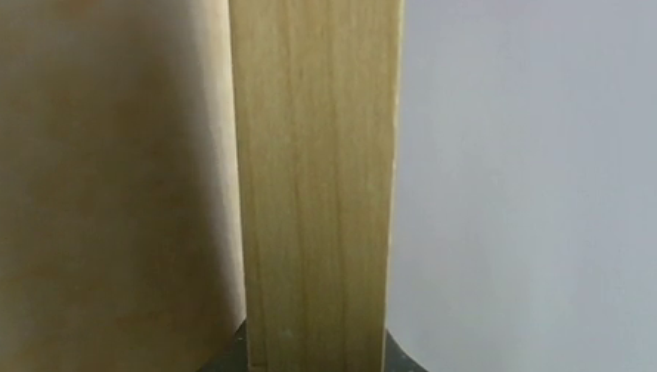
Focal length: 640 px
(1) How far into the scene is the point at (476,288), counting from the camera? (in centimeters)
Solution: 89.5 centimeters
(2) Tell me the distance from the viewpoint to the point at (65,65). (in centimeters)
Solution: 33.4 centimeters
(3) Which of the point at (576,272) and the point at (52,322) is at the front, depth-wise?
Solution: The point at (52,322)
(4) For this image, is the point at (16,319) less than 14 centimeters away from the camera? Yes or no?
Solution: No
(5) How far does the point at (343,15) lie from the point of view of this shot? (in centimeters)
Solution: 6.6 centimeters
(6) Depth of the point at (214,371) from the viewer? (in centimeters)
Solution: 9.7 centimeters
